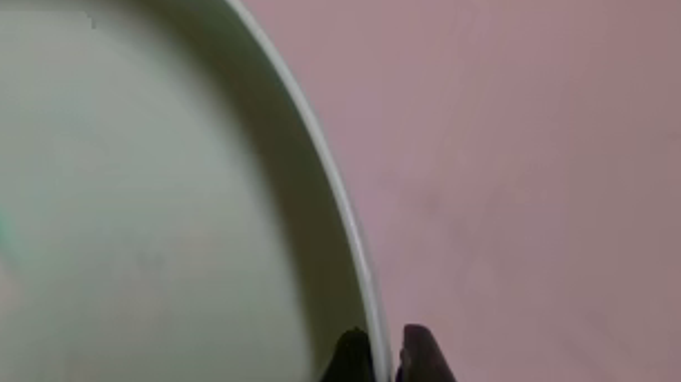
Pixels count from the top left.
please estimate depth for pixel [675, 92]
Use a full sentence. The distance between the lens and pixel [675, 92] is 43.2 cm.
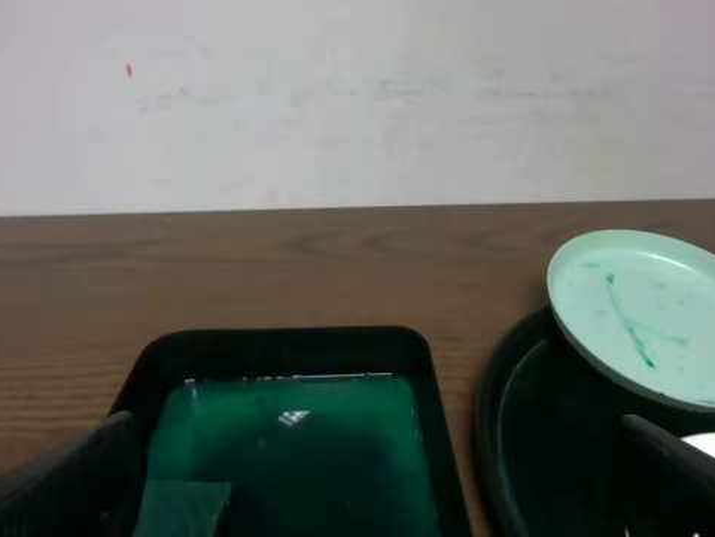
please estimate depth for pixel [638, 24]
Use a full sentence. The distance between the lens and pixel [638, 24] is 52.8 cm.
